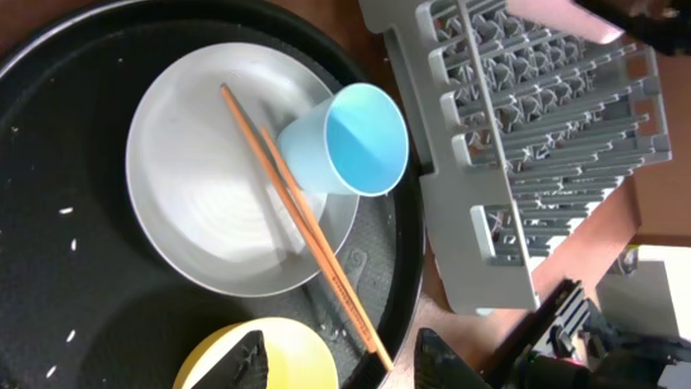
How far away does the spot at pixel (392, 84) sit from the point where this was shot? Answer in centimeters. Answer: That's 42.9cm.
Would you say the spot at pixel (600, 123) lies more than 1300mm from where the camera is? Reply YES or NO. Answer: NO.
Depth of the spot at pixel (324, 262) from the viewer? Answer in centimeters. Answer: Depth: 32.2cm.
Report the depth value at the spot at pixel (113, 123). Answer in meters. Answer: 0.266m, roughly.
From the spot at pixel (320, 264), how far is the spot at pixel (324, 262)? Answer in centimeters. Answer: It's about 0.3cm.
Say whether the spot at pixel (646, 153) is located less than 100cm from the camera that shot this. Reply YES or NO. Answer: YES.
